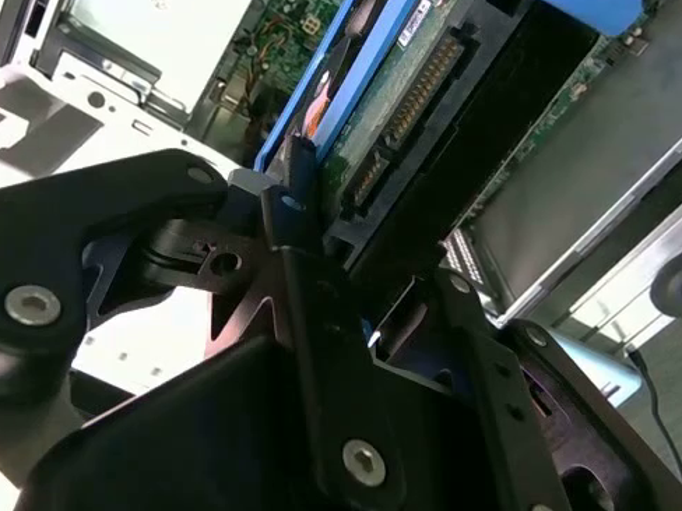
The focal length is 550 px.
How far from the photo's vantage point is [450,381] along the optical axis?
0.103 m

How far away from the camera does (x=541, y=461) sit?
0.084 meters

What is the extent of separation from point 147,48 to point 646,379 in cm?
54.8

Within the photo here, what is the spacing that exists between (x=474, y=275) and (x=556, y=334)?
19.8 cm

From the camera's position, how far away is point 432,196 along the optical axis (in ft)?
0.392

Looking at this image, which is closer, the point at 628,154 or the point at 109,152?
the point at 628,154

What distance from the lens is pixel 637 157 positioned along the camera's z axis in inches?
13.58

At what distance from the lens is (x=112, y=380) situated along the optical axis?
61.5 cm

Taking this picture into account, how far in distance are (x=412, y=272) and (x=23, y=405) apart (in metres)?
0.085

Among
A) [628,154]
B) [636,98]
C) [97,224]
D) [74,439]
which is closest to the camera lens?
[74,439]

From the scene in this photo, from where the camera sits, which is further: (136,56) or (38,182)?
(136,56)

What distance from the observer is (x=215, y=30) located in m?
0.272

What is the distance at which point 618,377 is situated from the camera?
0.598 metres

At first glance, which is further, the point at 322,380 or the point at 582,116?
the point at 582,116

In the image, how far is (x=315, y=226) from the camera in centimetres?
11.5

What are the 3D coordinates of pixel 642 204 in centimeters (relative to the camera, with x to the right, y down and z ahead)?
(17.0, -2.9, 32.1)

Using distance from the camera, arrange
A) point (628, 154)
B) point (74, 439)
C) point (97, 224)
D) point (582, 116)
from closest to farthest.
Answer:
point (74, 439), point (97, 224), point (628, 154), point (582, 116)

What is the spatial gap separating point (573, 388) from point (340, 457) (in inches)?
2.60

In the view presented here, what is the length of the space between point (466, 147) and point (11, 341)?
8.8cm

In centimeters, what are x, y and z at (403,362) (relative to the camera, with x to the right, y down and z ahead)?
(1.3, 2.3, 12.3)

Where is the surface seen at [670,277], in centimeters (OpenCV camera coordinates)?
(31.9, 2.1, 55.5)

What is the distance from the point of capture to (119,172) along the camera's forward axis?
0.098 m

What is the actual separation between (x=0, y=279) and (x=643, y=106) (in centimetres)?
40.7
